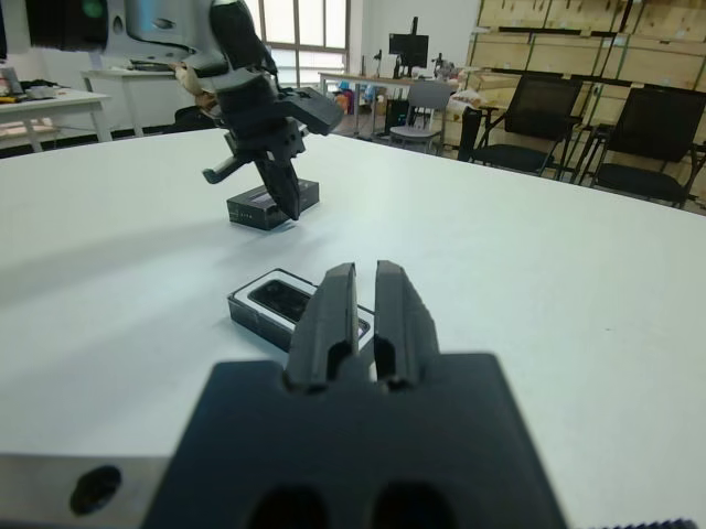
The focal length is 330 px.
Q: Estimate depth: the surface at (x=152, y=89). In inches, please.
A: Roughly 120.6 inches.
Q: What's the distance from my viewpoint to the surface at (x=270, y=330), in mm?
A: Roughly 216 millimetres.
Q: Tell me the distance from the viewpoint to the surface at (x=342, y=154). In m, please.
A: Roughly 0.727 metres.
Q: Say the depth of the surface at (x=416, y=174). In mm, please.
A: Roughly 631 millimetres.
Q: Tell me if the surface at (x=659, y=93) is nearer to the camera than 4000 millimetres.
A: Yes.
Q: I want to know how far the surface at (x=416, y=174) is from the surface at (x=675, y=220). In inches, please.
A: Roughly 16.6 inches.
